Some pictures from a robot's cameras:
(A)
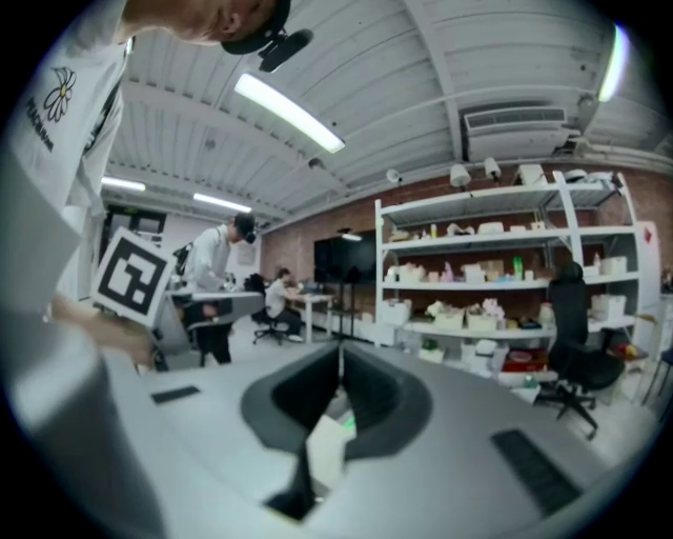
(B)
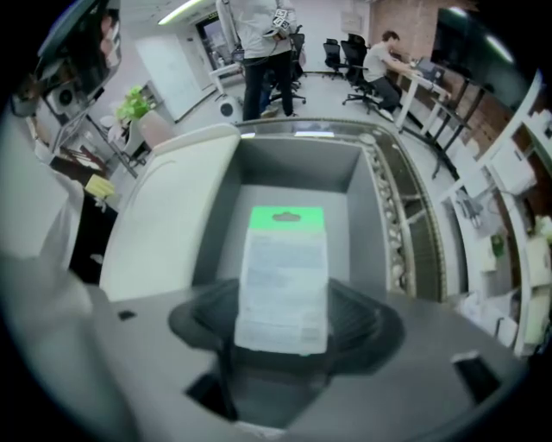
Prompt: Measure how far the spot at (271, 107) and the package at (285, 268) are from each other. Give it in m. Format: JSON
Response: {"answer_m": 2.03}

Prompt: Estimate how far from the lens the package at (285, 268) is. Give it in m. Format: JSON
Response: {"answer_m": 0.08}

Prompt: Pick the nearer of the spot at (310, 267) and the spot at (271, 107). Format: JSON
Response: {"answer": "spot at (310, 267)"}

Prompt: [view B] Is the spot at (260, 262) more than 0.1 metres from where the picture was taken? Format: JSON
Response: {"answer": false}

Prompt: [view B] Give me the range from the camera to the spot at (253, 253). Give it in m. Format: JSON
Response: {"answer_m": 0.09}

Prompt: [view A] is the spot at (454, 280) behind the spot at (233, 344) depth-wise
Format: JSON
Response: {"answer": false}

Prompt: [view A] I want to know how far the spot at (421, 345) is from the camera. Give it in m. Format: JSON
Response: {"answer_m": 1.52}

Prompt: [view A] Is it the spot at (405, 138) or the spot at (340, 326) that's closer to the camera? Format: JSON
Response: {"answer": "spot at (405, 138)"}

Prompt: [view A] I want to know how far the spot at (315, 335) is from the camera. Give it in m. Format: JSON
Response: {"answer_m": 2.78}

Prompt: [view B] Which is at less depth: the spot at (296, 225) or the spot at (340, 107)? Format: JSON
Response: {"answer": "spot at (296, 225)"}

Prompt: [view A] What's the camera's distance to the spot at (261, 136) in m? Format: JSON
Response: {"answer_m": 1.56}

